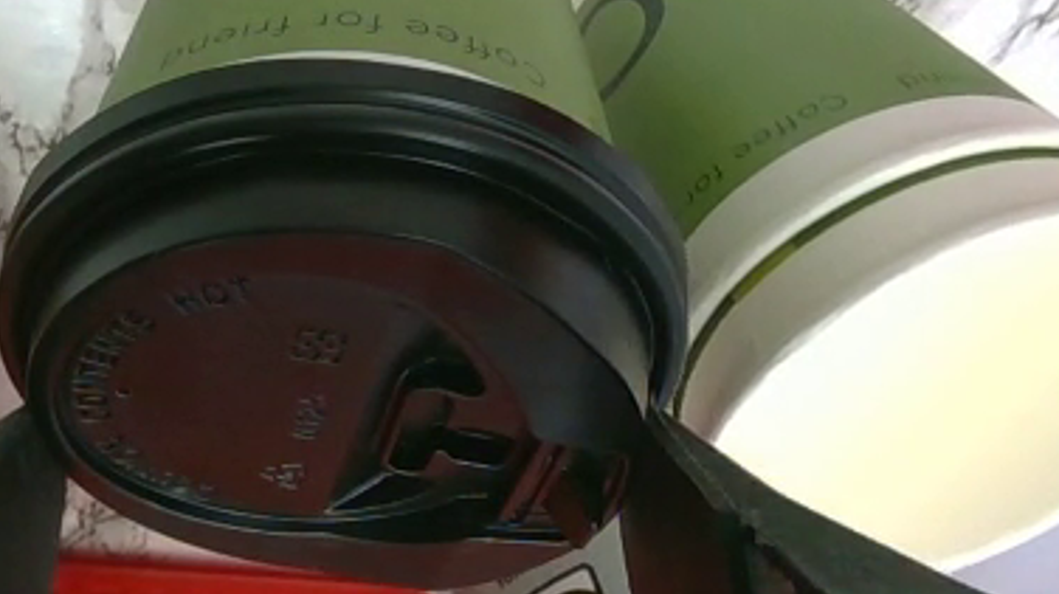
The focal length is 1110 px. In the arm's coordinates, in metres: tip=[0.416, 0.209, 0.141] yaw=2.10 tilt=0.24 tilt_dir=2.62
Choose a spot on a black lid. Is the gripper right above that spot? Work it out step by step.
Black lid: pixel (345, 316)
Going straight down, the gripper lands at: (342, 425)
Offset right in the picture ~ -0.001 m
Offset up in the picture ~ 0.035 m
Picture right, in the arm's axes = (cos(yaw), sin(yaw)) = (cos(2.10), sin(2.10)) = (-0.505, 0.863)
Picture up, in the arm's axes = (-sin(yaw), cos(yaw)) = (-0.863, -0.505)
Move = offset right * picture right + offset up * picture up = -0.001 * (-0.505, 0.863) + 0.035 * (-0.863, -0.505) = (-0.030, -0.019) m
Target = tip + move = (0.416, 0.209) + (-0.030, -0.019) = (0.386, 0.190) m
Length of the move = sqrt((-0.030)**2 + (-0.019)**2) = 0.036 m
Lined up (within 0.02 m)? 0.036 >= 0.02, so no
